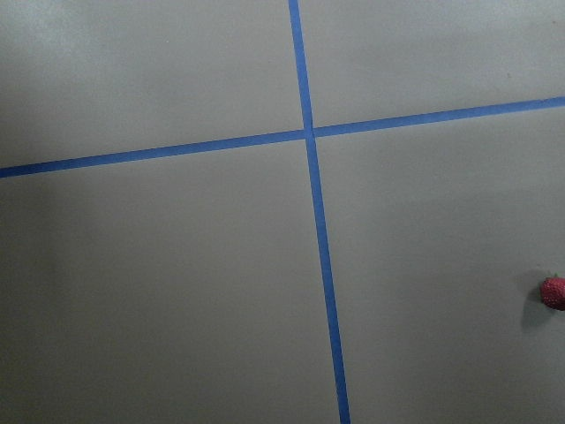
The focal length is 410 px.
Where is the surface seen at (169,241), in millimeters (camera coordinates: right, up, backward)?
(-114, -28, -416)

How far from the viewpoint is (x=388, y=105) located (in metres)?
0.413

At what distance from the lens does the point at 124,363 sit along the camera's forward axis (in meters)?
0.413

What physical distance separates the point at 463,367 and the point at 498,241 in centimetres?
12.8

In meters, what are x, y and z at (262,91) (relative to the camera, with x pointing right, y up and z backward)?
(-0.021, 0.125, -0.418)

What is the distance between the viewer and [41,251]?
0.420m

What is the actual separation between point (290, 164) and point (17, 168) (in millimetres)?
283

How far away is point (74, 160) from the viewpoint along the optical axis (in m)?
0.423

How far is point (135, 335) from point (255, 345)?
0.399 ft

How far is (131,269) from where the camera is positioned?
1.366ft

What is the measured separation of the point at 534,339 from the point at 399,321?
13.3cm

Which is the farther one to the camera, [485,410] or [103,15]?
[103,15]

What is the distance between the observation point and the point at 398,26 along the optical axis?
416 millimetres

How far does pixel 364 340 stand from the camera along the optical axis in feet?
1.332

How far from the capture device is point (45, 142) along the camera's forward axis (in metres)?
0.424

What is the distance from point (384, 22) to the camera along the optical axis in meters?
0.417

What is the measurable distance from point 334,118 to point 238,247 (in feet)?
0.531

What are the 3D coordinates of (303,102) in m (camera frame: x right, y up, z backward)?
(0.021, 0.114, -0.417)

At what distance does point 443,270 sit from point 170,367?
28.8 cm
